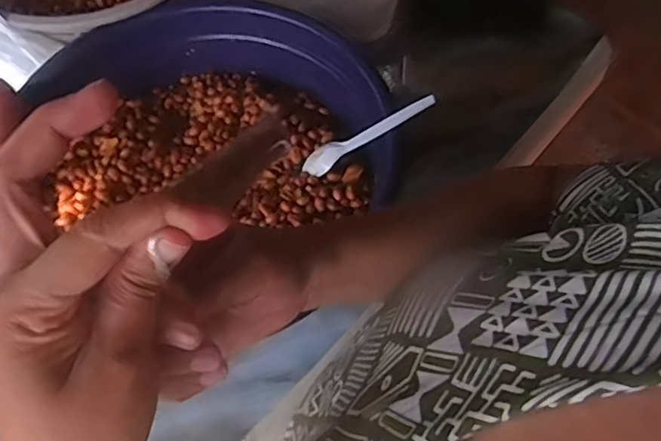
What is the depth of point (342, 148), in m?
0.509
